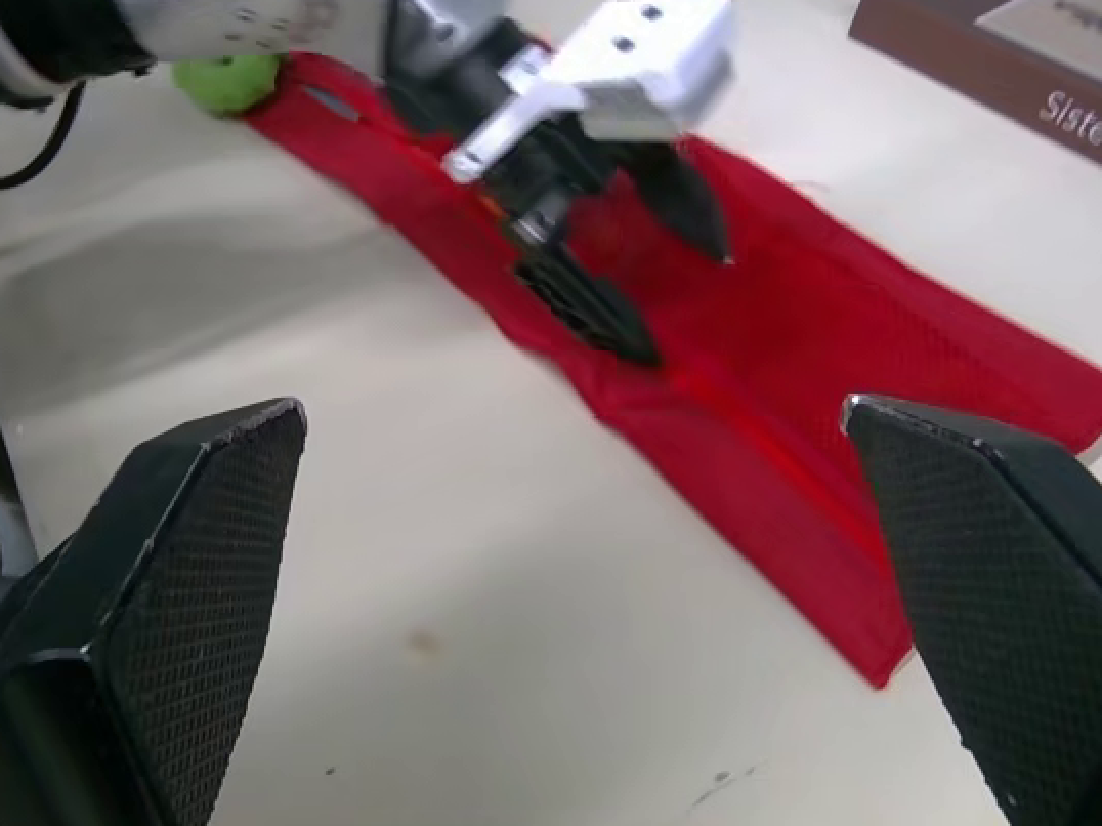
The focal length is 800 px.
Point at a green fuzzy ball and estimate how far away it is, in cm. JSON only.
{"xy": [228, 87], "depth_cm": 42.7}
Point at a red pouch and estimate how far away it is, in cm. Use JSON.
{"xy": [816, 320], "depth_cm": 34.8}
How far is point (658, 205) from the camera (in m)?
0.34
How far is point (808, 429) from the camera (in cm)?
31.1
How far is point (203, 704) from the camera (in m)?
0.07
